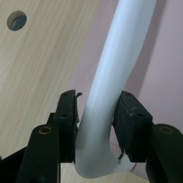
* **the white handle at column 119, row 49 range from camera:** 90 millimeters.
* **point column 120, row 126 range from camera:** 92 millimeters.
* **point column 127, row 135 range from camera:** 83 millimeters.
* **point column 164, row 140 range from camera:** 66 millimeters.
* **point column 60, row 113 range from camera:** 80 millimeters.
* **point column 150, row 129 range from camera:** 77 millimeters.
